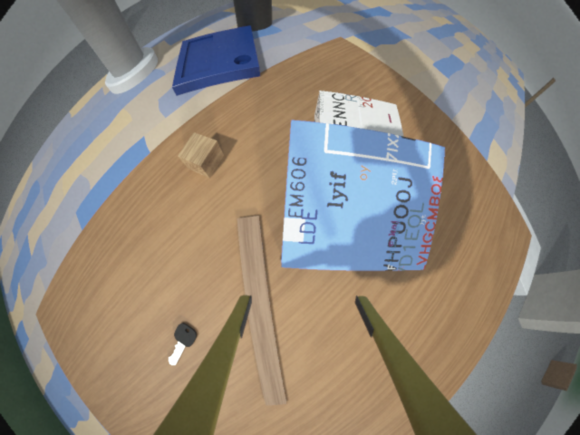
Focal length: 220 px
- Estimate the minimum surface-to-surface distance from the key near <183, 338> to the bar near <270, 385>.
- 47 mm.
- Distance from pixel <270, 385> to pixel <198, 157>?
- 197 mm.
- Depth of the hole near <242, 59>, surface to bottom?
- 10 mm.
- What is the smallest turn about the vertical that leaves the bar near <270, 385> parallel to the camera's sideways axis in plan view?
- 82 degrees.
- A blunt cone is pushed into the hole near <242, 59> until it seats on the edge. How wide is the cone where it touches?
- 21 mm.
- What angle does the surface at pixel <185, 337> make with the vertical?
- 89 degrees.
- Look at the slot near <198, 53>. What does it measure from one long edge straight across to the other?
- 37 mm.
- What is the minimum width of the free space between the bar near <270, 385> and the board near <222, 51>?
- 165 mm.
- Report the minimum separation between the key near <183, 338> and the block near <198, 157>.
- 128 mm.
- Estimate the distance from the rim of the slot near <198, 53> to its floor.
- 4 mm.
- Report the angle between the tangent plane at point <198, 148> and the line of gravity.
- 90 degrees.
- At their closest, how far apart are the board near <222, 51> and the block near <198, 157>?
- 87 mm.
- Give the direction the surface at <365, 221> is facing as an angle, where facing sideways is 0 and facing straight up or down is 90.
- 64 degrees.
